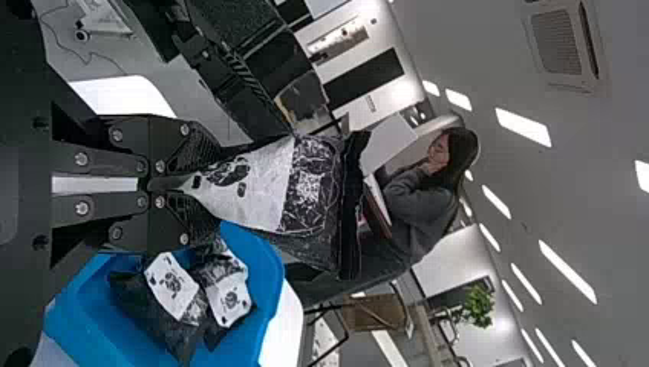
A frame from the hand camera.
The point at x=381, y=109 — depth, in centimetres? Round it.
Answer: 702 cm
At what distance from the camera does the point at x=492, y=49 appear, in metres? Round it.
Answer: 3.88 m
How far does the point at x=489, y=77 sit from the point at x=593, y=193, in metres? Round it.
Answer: 1.86 m
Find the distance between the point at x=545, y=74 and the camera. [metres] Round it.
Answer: 3.10 m
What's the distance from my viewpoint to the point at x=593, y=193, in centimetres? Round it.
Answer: 326 cm
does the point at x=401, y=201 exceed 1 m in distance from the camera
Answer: yep
